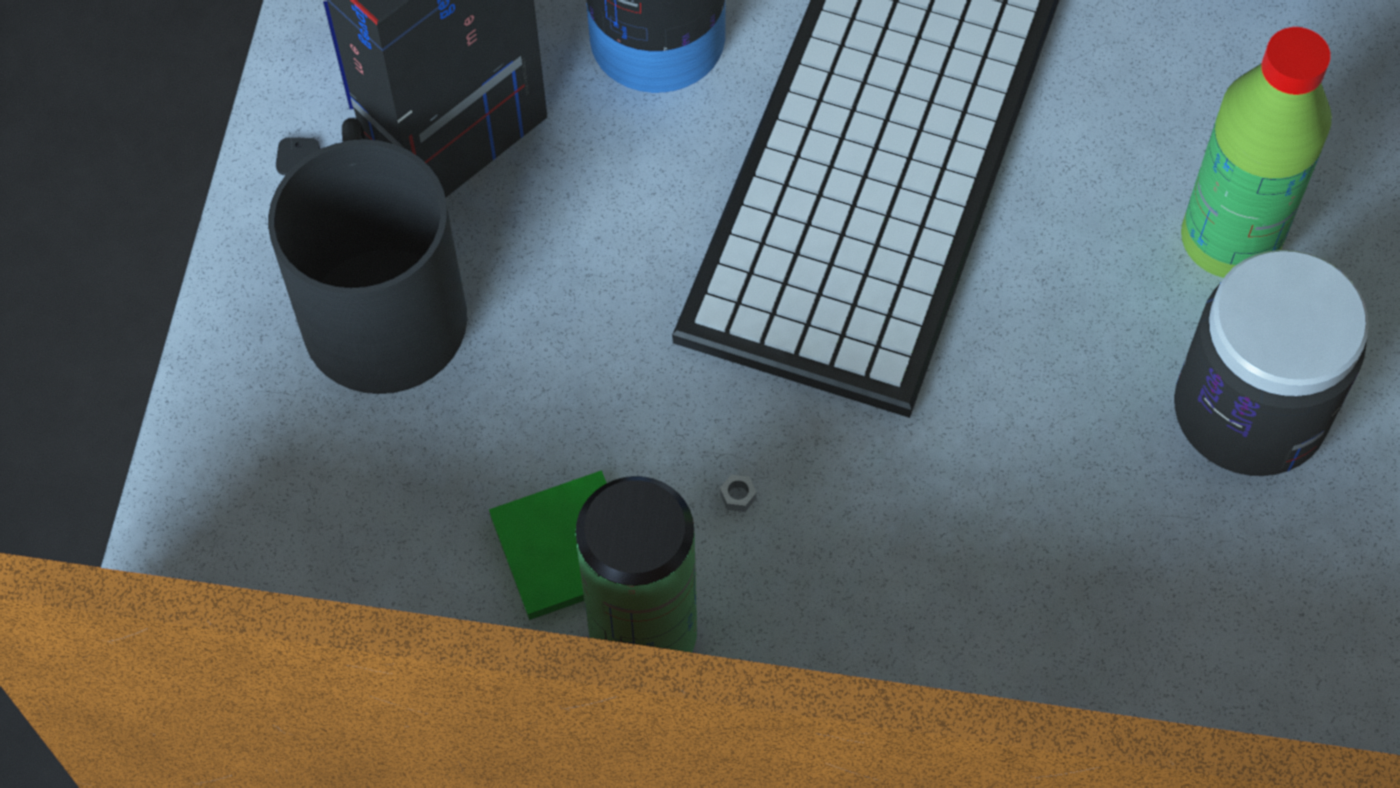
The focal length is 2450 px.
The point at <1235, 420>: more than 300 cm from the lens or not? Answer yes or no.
No.
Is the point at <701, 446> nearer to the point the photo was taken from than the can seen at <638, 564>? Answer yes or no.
No.
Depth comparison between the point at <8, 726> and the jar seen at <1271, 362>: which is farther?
point at <8, 726>
